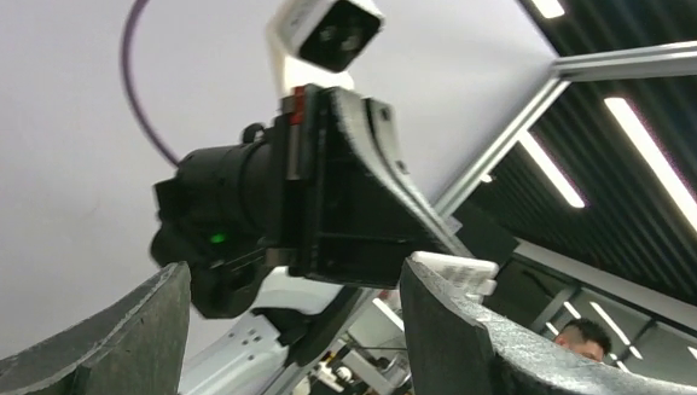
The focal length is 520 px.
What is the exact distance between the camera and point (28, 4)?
2.087 feet

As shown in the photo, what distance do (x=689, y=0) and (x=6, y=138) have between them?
8.819ft

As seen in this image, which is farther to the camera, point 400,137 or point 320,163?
point 400,137

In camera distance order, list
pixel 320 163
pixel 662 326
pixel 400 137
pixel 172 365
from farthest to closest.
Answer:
pixel 662 326, pixel 400 137, pixel 320 163, pixel 172 365

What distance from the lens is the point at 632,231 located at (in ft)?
13.841

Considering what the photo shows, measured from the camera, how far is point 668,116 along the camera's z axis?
307.3cm

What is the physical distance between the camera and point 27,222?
2.222 ft

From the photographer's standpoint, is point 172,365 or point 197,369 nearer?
point 172,365

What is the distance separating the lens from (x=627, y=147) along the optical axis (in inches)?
139.02

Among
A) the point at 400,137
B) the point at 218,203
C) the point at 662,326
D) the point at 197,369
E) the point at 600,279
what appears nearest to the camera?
the point at 218,203

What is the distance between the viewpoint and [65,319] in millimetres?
719

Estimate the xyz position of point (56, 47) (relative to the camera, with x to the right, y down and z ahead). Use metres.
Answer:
(-0.386, -0.198, 0.655)

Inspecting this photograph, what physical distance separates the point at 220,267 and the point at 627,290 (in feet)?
16.278

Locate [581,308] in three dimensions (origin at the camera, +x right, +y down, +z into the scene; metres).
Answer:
(2.089, 1.007, 4.862)

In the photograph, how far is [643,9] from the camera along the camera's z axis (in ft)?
8.489

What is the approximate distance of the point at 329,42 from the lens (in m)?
0.286

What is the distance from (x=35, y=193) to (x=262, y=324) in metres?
0.394

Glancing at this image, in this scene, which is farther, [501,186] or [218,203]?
[501,186]

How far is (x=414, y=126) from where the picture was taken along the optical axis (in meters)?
0.859

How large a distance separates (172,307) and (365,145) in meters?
0.162

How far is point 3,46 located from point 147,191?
261mm

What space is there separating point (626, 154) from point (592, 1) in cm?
120.9

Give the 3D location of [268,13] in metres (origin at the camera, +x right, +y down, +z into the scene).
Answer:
(-0.117, -0.265, 0.748)
